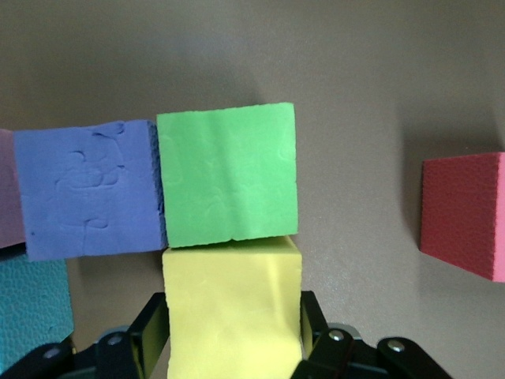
[INFO] gap fingertips the red block at column 463, row 187: 5.4 inches
[INFO] the sky-blue block at column 90, row 181 gripper-relative location: 2.5 inches to the left, 2.6 inches up, 0.8 inches back
[INFO] Vertical end effector aim correction toward the yellow block at column 232, row 291 (wrist cam): up
[INFO] distance from camera to the yellow block at column 232, row 291: 5.5 inches
